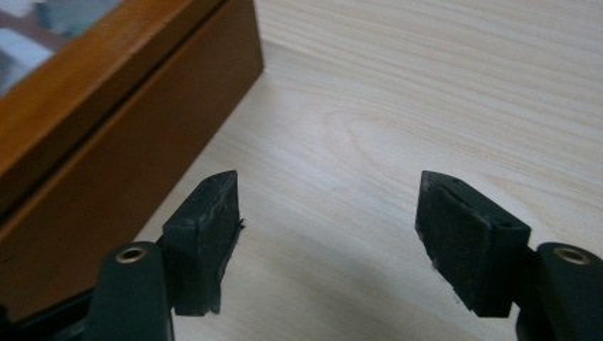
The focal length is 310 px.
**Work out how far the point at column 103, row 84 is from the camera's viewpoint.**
0.093 meters

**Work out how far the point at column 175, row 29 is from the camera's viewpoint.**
0.109 meters

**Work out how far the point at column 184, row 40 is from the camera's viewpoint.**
0.115 meters

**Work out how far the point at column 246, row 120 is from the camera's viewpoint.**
0.163 meters

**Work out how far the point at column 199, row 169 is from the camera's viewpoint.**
0.150 meters

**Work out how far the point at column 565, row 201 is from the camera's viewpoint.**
0.135 meters

